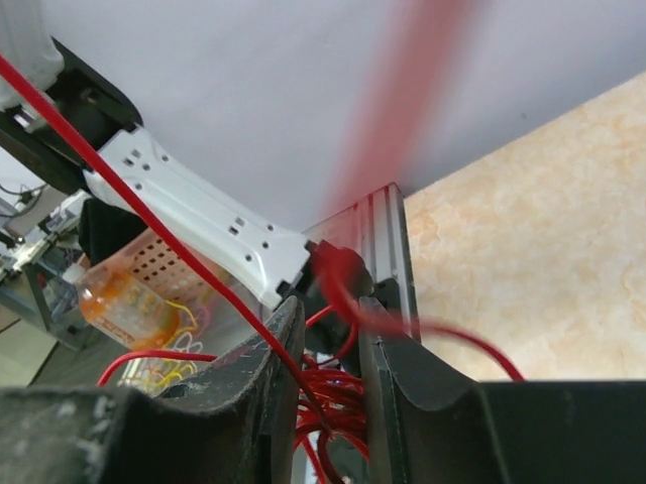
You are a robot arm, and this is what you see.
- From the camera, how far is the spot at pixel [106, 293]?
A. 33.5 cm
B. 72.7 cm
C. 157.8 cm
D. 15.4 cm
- B
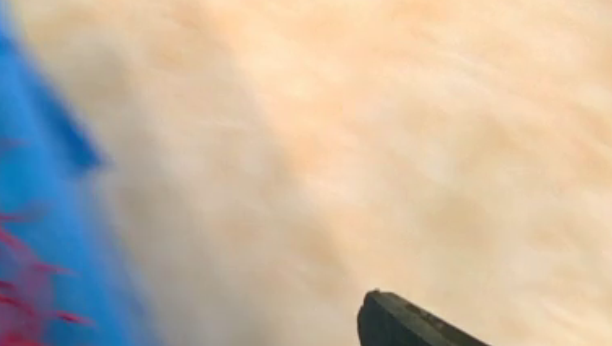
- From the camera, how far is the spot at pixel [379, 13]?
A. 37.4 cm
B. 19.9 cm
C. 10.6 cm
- A
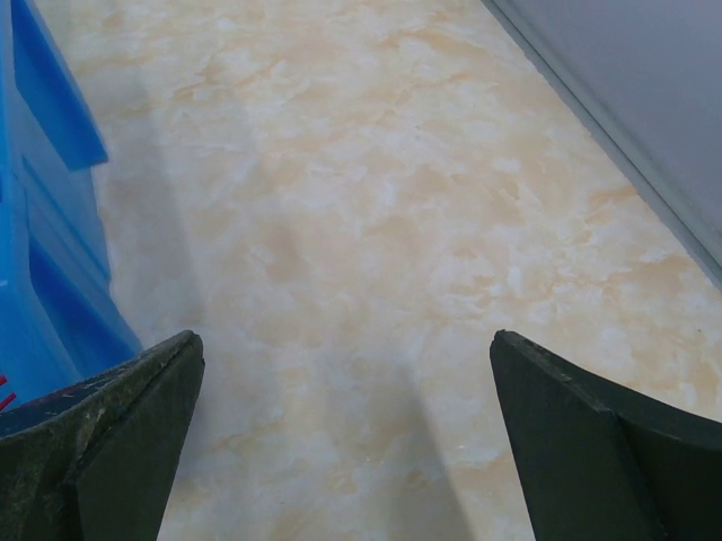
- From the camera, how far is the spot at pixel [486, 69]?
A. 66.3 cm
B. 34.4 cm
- B
